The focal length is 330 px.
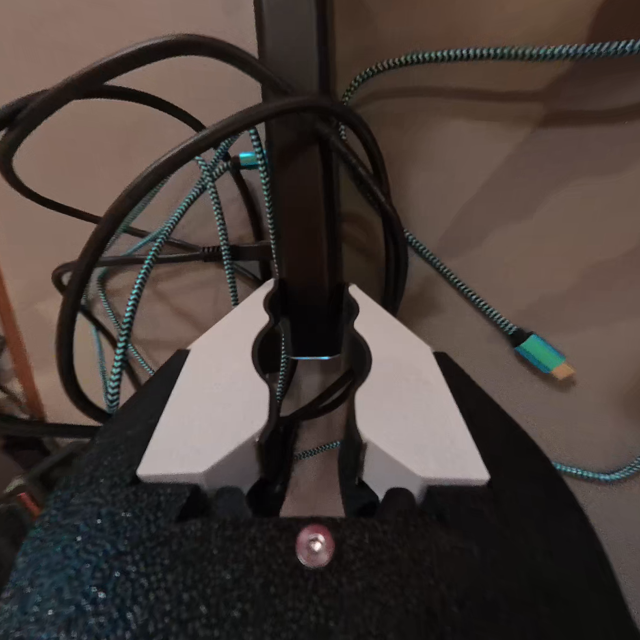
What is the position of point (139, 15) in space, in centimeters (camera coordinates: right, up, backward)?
(-9.3, 15.7, -16.5)

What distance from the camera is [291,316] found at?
0.436 feet

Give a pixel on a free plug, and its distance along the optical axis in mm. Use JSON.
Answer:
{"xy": [541, 357], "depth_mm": 151}

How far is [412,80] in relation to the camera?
14.0 cm

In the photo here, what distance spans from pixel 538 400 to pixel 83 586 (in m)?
0.183

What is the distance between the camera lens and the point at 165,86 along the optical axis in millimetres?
172

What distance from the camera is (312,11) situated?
10.0cm

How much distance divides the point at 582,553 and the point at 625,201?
0.456ft

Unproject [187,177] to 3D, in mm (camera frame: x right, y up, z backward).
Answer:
(-76, 81, -184)

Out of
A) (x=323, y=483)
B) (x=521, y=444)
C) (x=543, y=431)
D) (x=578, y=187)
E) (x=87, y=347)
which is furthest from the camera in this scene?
(x=87, y=347)

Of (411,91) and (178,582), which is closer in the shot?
(178,582)

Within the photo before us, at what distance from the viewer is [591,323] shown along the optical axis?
14.7 centimetres

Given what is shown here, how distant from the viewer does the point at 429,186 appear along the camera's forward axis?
5.92 inches

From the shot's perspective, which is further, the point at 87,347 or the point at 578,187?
the point at 87,347

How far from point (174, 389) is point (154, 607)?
0.046 m

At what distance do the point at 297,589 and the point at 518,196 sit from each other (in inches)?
6.25

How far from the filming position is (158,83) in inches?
6.80

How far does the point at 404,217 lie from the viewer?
0.157 meters

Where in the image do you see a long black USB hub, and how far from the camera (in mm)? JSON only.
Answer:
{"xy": [295, 181], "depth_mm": 116}
